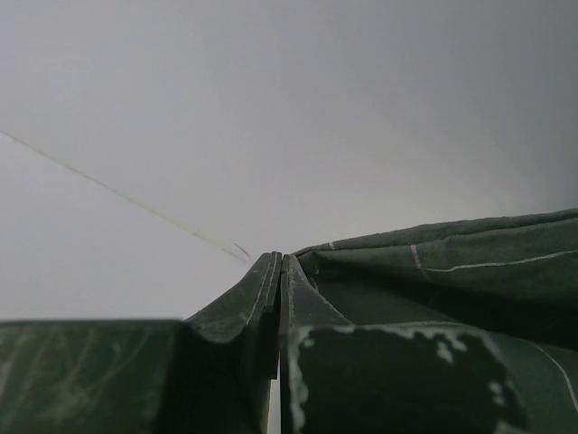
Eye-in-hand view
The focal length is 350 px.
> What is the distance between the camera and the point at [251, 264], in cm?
59.0
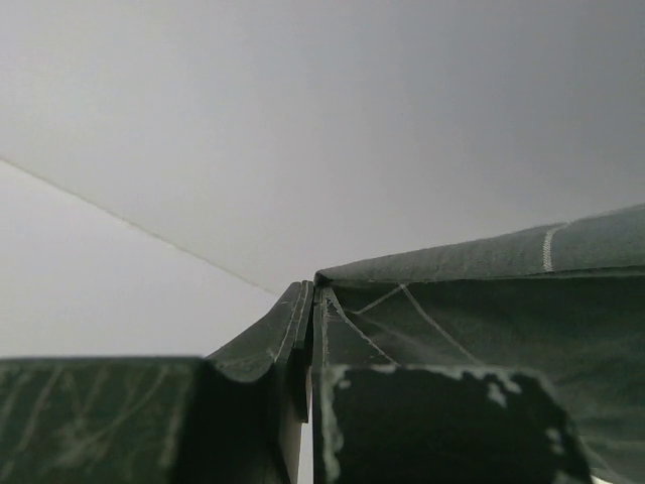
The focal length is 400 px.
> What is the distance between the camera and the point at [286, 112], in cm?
31.1
